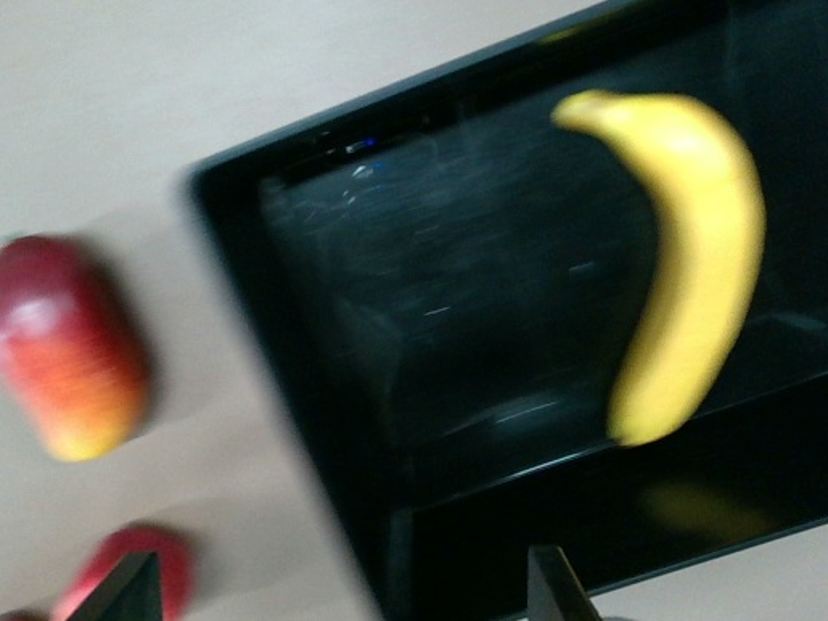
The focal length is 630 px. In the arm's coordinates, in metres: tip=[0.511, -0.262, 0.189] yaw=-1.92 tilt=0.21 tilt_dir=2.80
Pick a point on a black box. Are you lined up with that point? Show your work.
Black box: pixel (352, 465)
Going straight down, the gripper lands at: (367, 335)
Gap right in the image ≈ -0.009 m
Gap up in the image ≈ -0.059 m
Image right, in the arm's axes = (cos(yaw), sin(yaw)) = (cos(-1.92), sin(-1.92)) = (-0.342, -0.940)
Image up, in the arm's axes = (-sin(yaw), cos(yaw)) = (0.940, -0.342)
Move = gap right × image right + gap up × image up = -0.009 × (-0.342, -0.940) + (-0.059) × (0.940, -0.342) = (-0.052, 0.029) m
New position = tip + move = (0.511, -0.262) + (-0.052, 0.029) = (0.459, -0.233) m
Distance to move = √((-0.052)² + 0.029²) = 0.060 m
Lined up (within 0.02 m)? 0.060 ≥ 0.02, so no
